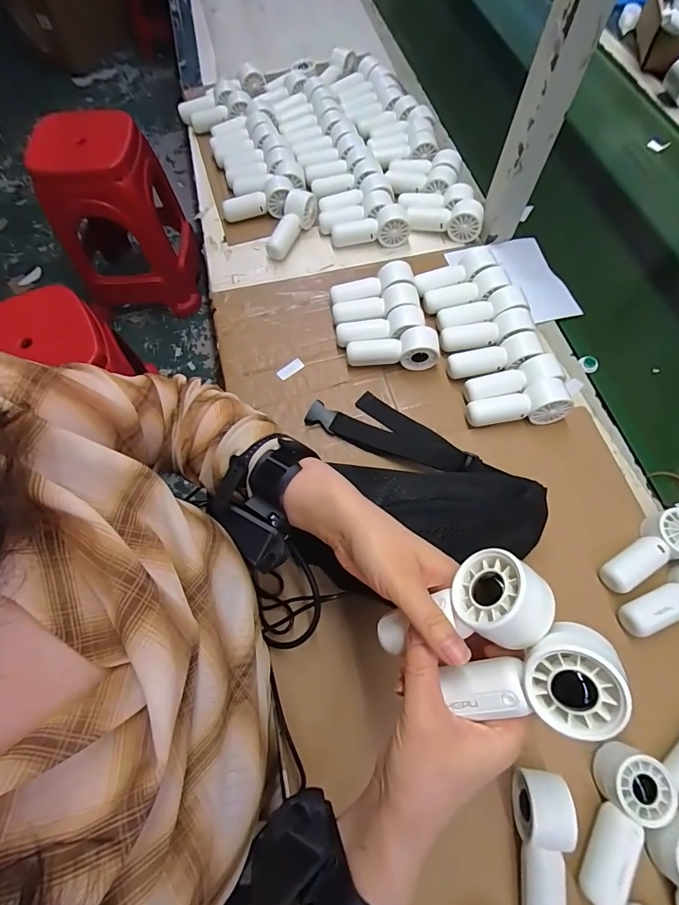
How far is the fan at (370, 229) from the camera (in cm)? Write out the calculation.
Edges: (332, 245), (406, 215)
Real span ≈ 11.6 cm
Apparent span = √((406 − 332)² + (245 − 215)²) = 80 px
Focal length ≈ 410 px
Depth = focal length × real span / apparent span = 410 × 11.6 / 80 = 59.5 cm
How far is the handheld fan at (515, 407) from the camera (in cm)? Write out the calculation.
Edges: (468, 423), (575, 390)
Real span ≈ 13.0 cm
Apparent span = √((575 − 468)² + (423 − 390)²) = 112 px
Depth = focal length × real span / apparent span = 410 × 13.0 / 112 = 47.6 cm
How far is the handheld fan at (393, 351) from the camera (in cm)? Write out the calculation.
Edges: (345, 348), (440, 348)
Real span ≈ 11.7 cm
Apparent span = 440 − 345 = 95 px
Depth = focal length × real span / apparent span = 410 × 11.7 / 95 = 50.5 cm
